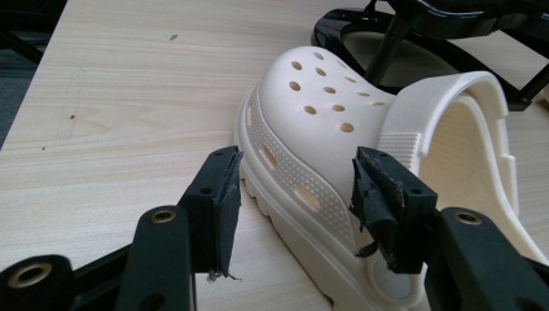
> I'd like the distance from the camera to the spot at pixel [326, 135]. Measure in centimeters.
Around 15.3 cm.
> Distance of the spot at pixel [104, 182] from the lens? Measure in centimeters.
I'd say 17.8 cm.
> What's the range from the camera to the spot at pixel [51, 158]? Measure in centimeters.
It's roughly 18.0 cm from the lens.
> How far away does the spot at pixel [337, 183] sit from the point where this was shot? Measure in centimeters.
Roughly 12.7 cm.
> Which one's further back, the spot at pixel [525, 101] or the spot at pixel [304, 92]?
The spot at pixel [525, 101] is further away.
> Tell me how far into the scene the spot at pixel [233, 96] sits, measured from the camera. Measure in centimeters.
26.3 cm.
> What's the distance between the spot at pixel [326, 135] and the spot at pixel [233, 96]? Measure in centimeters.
Around 13.6 cm.
